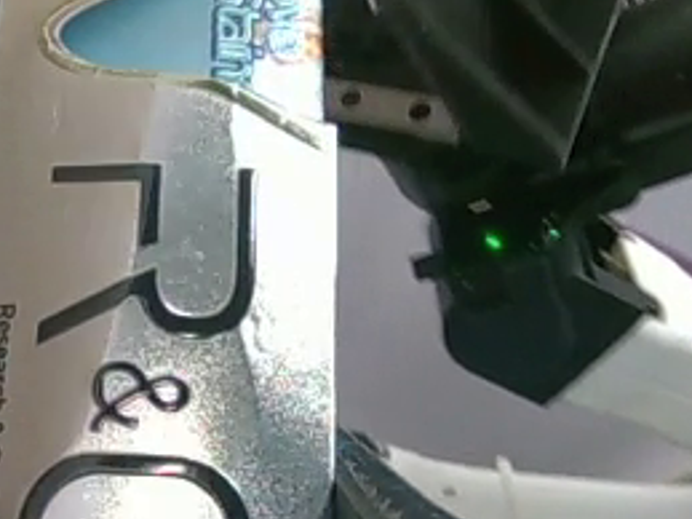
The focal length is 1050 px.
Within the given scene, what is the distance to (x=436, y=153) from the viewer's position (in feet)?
1.152

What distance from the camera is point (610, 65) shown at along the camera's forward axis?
0.350 metres

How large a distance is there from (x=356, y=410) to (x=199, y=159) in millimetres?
727

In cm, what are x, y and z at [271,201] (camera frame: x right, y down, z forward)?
(-0.9, -0.7, 12.5)

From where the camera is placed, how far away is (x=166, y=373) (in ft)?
0.383

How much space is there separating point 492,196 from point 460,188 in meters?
0.017

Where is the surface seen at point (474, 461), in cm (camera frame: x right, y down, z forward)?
(9.7, 15.8, 84.3)

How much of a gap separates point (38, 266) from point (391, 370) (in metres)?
0.708

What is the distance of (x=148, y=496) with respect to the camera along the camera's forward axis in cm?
11.1

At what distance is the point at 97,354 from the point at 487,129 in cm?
14.8

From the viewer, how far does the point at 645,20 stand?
1.144ft

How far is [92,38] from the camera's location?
12.9 cm

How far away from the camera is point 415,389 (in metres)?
0.824

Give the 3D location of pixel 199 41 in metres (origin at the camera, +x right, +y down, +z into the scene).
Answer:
(-0.018, -0.027, 0.130)

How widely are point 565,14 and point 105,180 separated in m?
0.162

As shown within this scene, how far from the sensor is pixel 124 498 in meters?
0.111

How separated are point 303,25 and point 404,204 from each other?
62.9 cm

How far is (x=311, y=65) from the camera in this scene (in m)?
0.131
